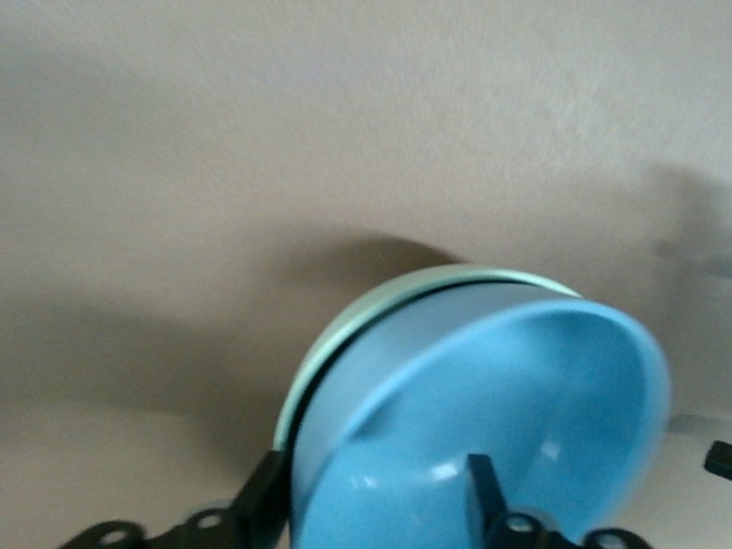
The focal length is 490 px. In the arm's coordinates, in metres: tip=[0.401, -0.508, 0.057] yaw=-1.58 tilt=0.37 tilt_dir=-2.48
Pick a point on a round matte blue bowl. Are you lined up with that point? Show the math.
Round matte blue bowl: pixel (537, 378)
Spot straight below the gripper: (363, 438)
Gap right in the picture ≈ 0.071 m
Gap up in the picture ≈ 0.020 m
Picture right, in the arm's axes = (cos(yaw), sin(yaw)) = (cos(-1.58), sin(-1.58)) = (-0.009, -1.000)
Picture up, in the arm's axes = (-sin(yaw), cos(yaw)) = (1.000, -0.009)
Move = gap right × picture right + gap up × picture up = 0.071 × (-0.009, -1.000) + 0.020 × (1.000, -0.009) = (0.019, -0.071) m
New position = tip + move = (0.401, -0.508) + (0.019, -0.071) = (0.420, -0.579) m
Distance to move = √(0.019² + (-0.071)²) = 0.073 m
Lined up (within 0.02 m)? 0.073 ≥ 0.02, so no
